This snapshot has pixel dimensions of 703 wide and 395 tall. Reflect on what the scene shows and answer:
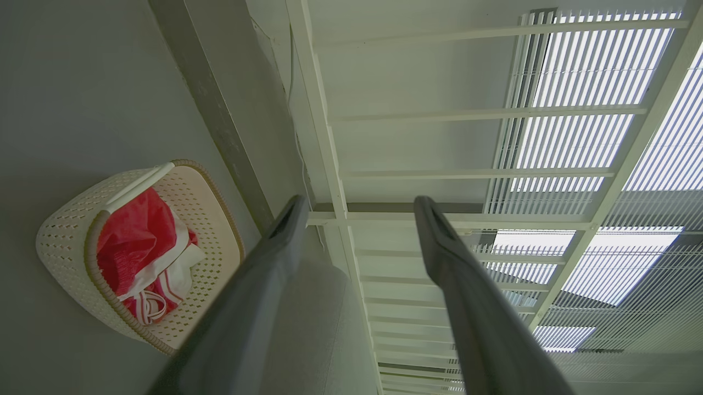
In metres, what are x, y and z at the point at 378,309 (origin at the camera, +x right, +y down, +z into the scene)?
(0.157, 0.659, 1.471)

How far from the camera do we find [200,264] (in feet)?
1.87

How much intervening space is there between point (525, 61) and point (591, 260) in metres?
1.03

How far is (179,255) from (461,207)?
43.45 inches

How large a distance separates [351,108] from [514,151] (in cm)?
58.1

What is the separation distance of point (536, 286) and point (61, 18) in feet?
5.21

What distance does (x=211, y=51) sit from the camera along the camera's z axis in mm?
568

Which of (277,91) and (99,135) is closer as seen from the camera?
(99,135)

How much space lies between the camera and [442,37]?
56.9cm

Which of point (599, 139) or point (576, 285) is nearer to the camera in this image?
point (599, 139)

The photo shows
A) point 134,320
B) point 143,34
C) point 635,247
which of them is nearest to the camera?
point 134,320

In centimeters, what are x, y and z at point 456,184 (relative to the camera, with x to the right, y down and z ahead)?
(46.1, -2.4, 115.8)

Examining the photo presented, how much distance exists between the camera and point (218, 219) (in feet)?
1.73

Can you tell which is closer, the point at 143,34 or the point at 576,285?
the point at 143,34

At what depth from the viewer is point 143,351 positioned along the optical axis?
477 millimetres

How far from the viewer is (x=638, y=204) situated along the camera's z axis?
1.00m

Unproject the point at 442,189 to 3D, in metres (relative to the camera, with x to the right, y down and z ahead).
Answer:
(0.408, 0.000, 1.187)

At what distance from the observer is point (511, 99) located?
79.1 cm

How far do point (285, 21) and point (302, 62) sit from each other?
0.25 meters

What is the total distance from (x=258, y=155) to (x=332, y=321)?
1.567 feet

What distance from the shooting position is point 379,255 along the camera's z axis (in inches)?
45.48

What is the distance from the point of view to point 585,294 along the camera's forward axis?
1.33 m

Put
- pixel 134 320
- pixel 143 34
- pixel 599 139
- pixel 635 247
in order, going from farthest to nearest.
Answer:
pixel 635 247
pixel 599 139
pixel 143 34
pixel 134 320
